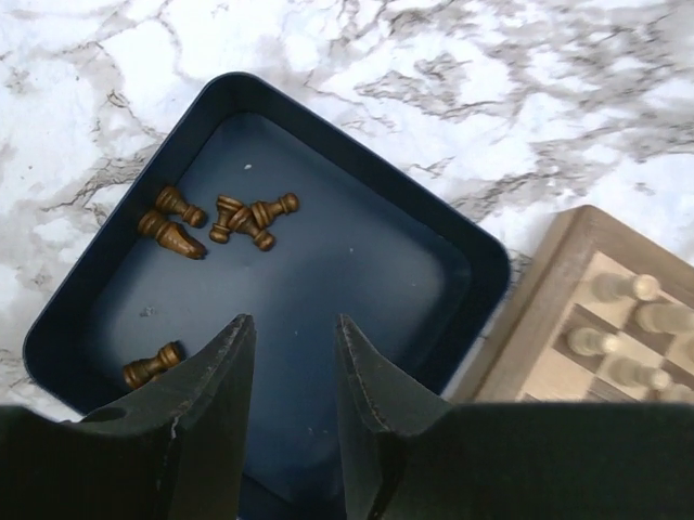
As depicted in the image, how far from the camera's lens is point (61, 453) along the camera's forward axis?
0.04 metres

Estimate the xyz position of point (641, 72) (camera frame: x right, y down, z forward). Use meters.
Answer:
(0.191, -0.123, 0.318)

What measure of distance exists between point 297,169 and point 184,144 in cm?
6.9

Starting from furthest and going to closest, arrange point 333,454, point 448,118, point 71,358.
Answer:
point 448,118, point 333,454, point 71,358

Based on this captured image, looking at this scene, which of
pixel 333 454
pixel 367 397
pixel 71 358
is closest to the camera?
pixel 367 397

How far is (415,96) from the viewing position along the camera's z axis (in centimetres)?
30.0

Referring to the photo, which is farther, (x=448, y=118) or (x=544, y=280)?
(x=448, y=118)

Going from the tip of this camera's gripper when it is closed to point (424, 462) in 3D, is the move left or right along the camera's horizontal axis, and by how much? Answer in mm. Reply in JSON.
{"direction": "right", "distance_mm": 24}

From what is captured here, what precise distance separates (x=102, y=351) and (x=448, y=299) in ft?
0.69

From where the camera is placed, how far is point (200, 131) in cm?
25.9

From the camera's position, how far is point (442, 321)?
290 mm

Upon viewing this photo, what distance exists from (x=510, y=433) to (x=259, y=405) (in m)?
0.26

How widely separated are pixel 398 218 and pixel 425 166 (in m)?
0.04

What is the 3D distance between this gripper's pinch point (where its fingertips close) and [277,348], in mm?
136

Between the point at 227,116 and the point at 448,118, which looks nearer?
the point at 227,116

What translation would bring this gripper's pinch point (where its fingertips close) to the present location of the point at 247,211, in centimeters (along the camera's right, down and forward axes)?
(-4.0, -4.8, 11.9)

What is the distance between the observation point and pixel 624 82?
316mm

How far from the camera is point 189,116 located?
227 millimetres

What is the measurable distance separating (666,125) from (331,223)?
0.750 ft

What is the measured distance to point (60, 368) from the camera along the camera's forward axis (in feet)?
0.77

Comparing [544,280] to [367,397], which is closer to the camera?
[367,397]

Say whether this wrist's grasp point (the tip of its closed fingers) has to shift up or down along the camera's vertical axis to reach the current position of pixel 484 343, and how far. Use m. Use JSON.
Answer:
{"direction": "down", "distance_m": 0.030}

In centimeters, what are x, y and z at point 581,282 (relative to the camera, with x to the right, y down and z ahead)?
(13.4, 1.3, 27.7)

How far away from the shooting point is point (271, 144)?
0.933 ft

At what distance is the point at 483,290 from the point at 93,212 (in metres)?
0.23

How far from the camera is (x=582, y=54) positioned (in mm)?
315

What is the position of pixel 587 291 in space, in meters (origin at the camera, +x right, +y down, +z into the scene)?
(0.137, 0.018, 0.277)
